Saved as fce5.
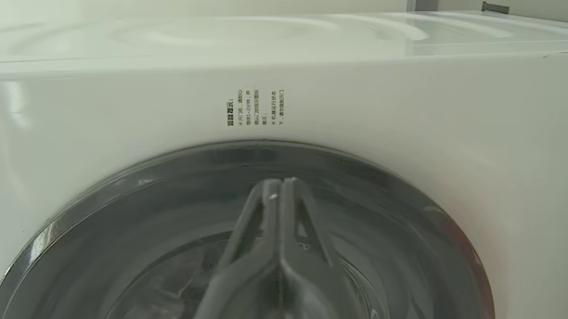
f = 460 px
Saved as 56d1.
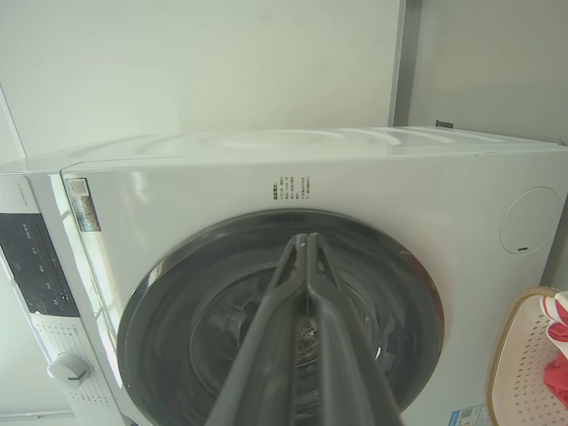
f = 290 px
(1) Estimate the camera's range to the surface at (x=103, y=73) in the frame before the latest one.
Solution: roughly 369 millimetres
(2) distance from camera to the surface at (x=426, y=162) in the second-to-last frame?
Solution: roughly 421 millimetres
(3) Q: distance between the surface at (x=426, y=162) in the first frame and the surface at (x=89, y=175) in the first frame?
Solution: roughly 297 millimetres
